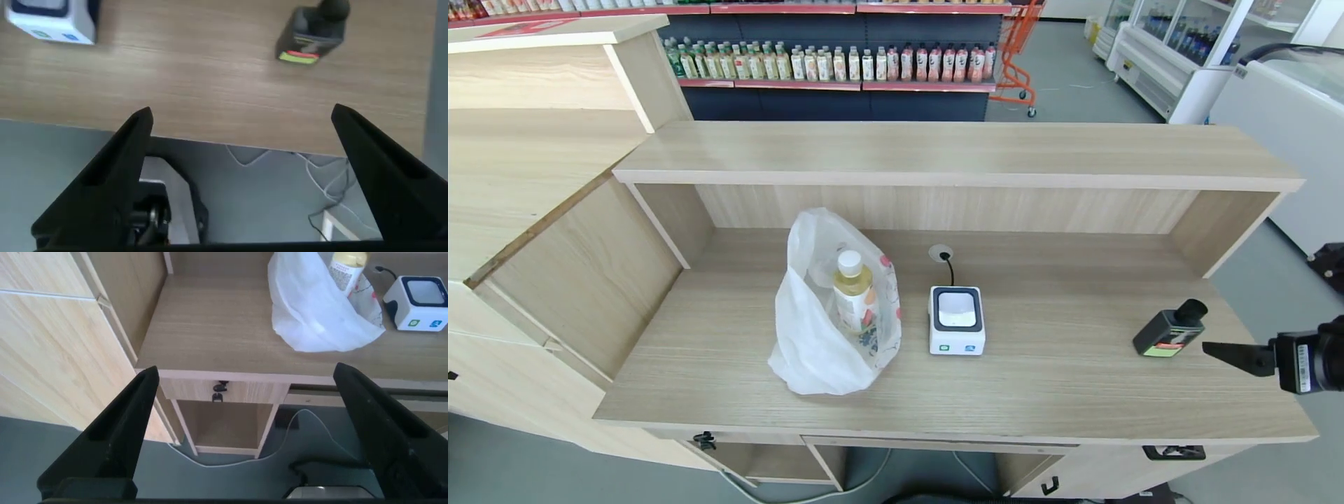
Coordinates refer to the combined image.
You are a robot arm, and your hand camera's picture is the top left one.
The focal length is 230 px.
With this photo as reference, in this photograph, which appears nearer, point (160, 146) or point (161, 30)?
point (161, 30)

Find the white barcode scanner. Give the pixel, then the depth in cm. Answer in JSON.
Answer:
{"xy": [53, 17], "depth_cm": 30.6}

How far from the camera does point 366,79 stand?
362 mm

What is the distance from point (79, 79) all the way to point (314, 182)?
3.371ft

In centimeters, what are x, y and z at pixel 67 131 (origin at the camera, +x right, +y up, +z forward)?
(-72.9, -2.9, 107.5)

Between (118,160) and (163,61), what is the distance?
11.96 inches

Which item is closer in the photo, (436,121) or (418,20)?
(418,20)

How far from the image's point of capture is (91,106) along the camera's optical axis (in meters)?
0.36

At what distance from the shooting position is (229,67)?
0.36 metres

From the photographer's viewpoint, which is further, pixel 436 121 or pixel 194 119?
pixel 436 121

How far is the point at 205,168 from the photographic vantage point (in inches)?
42.27

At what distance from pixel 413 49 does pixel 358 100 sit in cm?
12.1

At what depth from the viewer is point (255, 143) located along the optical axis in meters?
0.36

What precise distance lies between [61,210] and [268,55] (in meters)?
0.35

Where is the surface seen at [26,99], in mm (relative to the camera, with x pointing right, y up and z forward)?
(-312, 43, 361)

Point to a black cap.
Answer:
(334, 9)

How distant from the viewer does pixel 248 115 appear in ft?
1.18

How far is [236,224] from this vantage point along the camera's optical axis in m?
1.07

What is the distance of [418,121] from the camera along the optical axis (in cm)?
36.2
